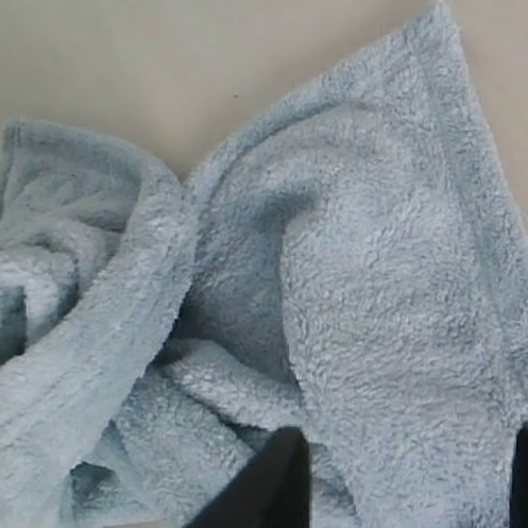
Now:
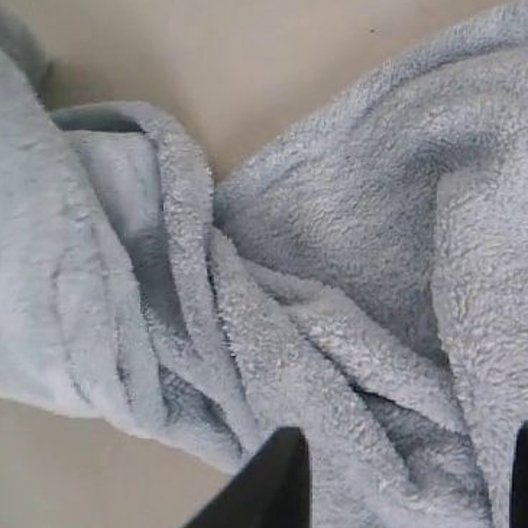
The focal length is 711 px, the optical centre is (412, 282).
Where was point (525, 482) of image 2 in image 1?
on the gripper
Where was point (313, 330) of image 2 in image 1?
[185, 379]
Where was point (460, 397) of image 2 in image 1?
[308, 407]
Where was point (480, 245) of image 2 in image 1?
[318, 274]
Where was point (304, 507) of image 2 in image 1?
on the gripper
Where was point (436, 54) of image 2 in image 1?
[272, 122]
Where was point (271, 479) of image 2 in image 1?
on the gripper
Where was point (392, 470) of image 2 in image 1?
hidden
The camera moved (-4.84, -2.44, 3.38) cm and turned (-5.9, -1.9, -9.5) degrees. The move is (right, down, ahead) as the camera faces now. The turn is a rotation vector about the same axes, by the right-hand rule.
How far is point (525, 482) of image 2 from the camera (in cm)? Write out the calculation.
In image 1: it moves with the camera, so can't triangulate
Depth by eye ≈ 10.5 cm
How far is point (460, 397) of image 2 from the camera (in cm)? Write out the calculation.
In image 1: (308, 407)
Lens distortion: small
With the camera's turn undone = (308, 407) rotated by (5.9, 1.9, 9.5) degrees = (320, 316)
Shift in x = 320 - 460 = -140 px
Pixels from centre = 320 - 412 = -92 px
Depth = (focal length * move right - pixels from centre * move ahead) / shift = (711 * (-4.84) - (-92) * 3.38) / (-140) = (-3441.24 - (-310.96)) / (-140) = -3130.28 / (-140) = 22.4 cm
